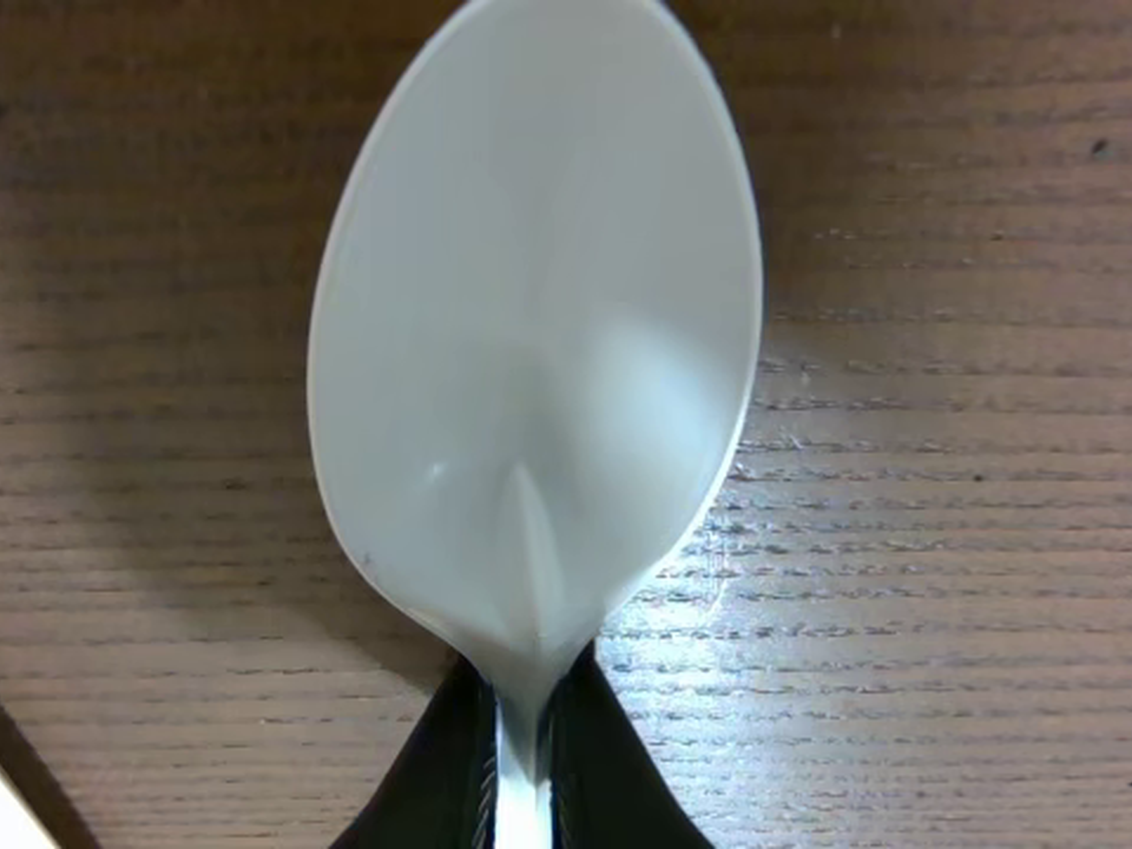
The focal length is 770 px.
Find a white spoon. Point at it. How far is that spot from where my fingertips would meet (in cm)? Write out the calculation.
Where the fingertips would meet: pixel (507, 697), depth ≈ 9.5 cm
White spoon: pixel (538, 317), depth ≈ 7.0 cm
Forward = object depth - fingertip depth = 7.0 - 9.5 = -2.5 cm
Right of the fingertips ≈ 0.3 cm
Down from the fingertips ≈ -4.4 cm
Total distance = √(forward² + right² + down²) = √((-2.5)² + 0.3² + (-4.4)²) = 5.1 cm
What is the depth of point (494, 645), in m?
0.085
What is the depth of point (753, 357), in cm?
7.3
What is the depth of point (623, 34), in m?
0.060
